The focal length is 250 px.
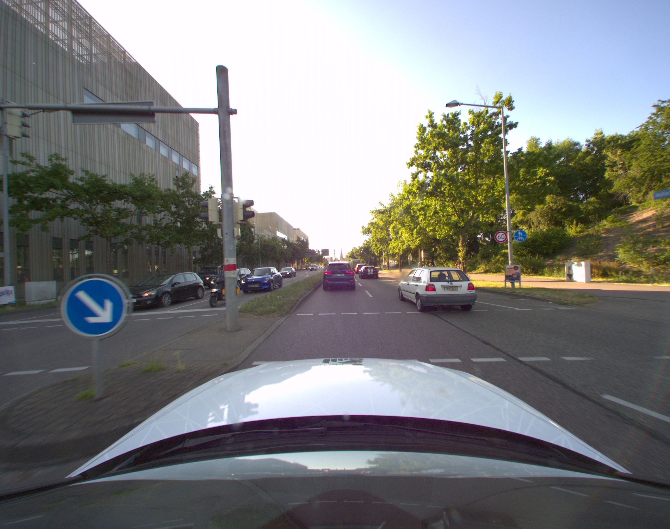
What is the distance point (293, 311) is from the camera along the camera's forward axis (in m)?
8.27

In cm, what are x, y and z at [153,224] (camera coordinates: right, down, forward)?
(-2389, -484, 3222)

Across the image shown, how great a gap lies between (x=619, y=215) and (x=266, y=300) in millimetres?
27812

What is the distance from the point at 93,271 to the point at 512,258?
3844 centimetres

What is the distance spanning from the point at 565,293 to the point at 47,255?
113ft

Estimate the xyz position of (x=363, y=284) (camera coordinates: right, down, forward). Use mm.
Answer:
(1775, 1612, 18895)

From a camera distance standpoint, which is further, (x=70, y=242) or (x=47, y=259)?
(x=70, y=242)

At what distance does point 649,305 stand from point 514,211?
84.2ft

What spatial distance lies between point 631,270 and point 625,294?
21.0 feet

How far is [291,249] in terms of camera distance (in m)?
77.9

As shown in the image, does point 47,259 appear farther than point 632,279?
Yes

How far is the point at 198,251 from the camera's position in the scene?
4207 centimetres

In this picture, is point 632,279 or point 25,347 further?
point 632,279

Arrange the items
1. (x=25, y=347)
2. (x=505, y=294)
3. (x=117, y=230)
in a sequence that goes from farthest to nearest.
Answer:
(x=117, y=230), (x=505, y=294), (x=25, y=347)

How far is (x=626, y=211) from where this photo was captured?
1992 centimetres

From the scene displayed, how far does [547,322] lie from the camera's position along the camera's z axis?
20.2 ft

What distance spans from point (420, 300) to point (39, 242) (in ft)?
95.7

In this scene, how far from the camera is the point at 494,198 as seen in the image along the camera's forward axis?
1534cm

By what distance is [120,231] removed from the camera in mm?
19439

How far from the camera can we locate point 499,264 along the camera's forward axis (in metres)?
24.3

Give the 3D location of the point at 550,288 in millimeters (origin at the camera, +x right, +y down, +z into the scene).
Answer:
(9796, 1173, 11654)

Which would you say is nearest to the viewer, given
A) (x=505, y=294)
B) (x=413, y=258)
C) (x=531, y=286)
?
(x=505, y=294)

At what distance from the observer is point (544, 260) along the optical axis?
68.3ft
